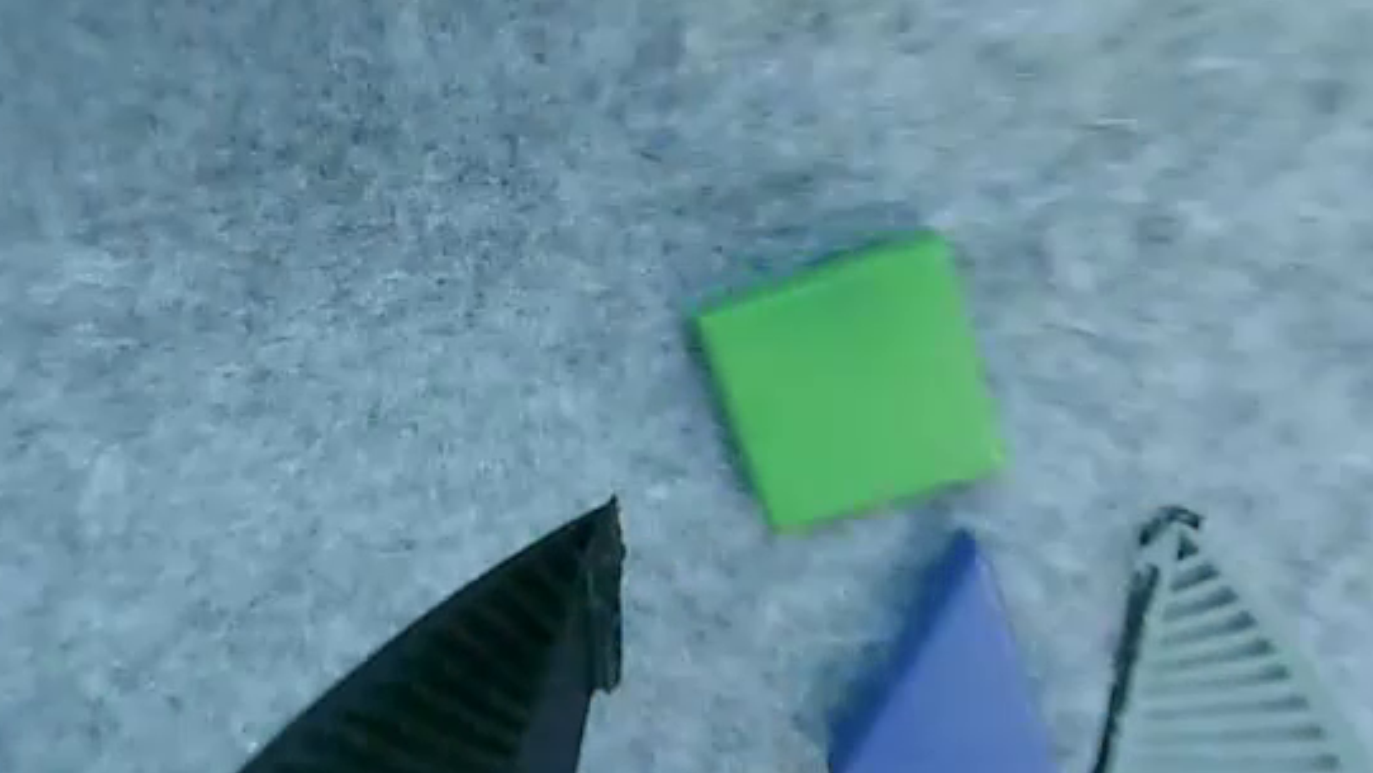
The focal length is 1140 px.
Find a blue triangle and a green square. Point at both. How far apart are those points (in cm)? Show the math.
Blue triangle: pixel (951, 713), depth: about 17.3 cm
Green square: pixel (847, 381), depth: about 15.5 cm
Offset in the image plane: about 5.4 cm
Depth offset = 17.3 - 15.5 = 1.8 cm
Total distance = sqrt(offset in the image plane^2 + depth offset^2) = sqrt(5.4^2 + 1.8^2) = 5.7 cm
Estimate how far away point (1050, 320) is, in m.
0.161
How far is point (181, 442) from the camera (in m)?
0.171
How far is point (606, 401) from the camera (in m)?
0.167
